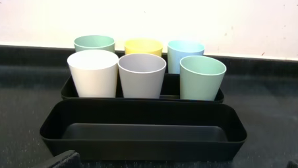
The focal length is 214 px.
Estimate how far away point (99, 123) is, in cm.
34.7
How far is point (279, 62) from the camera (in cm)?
56.4
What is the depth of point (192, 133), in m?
0.35
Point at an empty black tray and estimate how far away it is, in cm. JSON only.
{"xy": [141, 132], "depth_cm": 34.1}
